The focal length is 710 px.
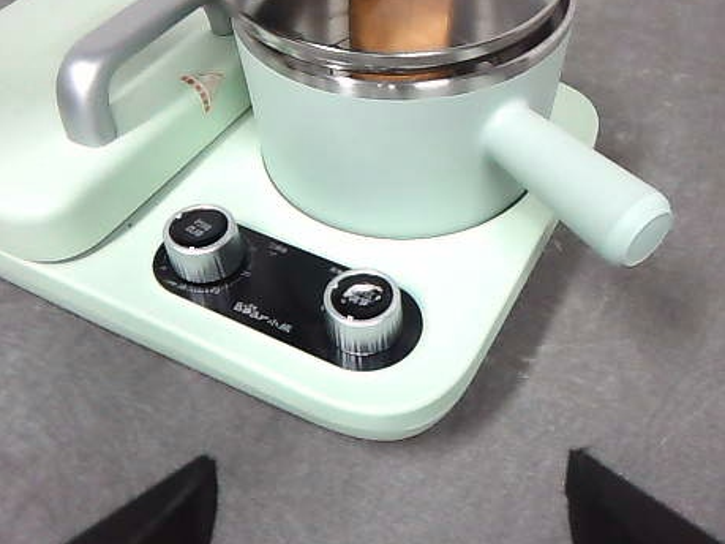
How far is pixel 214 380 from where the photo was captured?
1.199 feet

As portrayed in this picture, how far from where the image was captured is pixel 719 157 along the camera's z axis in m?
0.465

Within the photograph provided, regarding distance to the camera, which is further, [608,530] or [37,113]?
[37,113]

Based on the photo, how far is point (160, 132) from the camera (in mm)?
364

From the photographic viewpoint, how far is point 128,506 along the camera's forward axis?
101 millimetres

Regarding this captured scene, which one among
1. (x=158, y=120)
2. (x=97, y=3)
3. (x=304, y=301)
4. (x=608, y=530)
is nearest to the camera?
(x=608, y=530)

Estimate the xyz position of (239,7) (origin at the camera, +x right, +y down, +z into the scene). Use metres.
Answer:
(-0.054, -0.115, 0.321)

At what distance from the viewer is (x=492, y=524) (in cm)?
30.7

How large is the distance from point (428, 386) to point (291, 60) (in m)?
0.146

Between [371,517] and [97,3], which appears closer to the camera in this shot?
[371,517]

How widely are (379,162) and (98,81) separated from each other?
0.441 ft

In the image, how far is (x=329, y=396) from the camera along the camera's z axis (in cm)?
29.1

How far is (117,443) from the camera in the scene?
0.343 metres

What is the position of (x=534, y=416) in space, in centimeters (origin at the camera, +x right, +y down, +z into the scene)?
(8.4, 7.1, 34.2)

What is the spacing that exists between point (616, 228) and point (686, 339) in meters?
0.142

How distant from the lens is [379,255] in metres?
0.343

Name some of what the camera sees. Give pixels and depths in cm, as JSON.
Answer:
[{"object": "orange-brown potato", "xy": [400, 0], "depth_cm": 32.4}, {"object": "small steamer", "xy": [411, 135], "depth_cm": 30.3}]

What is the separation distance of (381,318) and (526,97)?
114 millimetres
